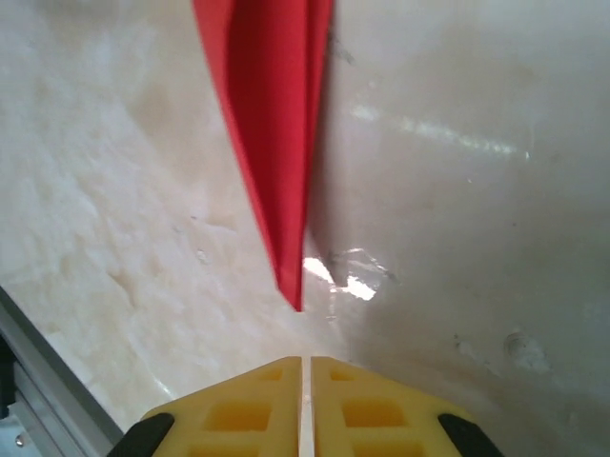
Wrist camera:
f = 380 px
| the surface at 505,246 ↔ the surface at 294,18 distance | 70 mm |
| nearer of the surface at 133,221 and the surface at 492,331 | the surface at 492,331 |
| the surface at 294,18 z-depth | 88 mm |
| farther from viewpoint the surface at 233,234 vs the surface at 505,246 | the surface at 233,234 |
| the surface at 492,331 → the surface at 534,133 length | 40 mm |
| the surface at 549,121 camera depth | 66 mm |
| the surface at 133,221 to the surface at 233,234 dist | 59 mm |
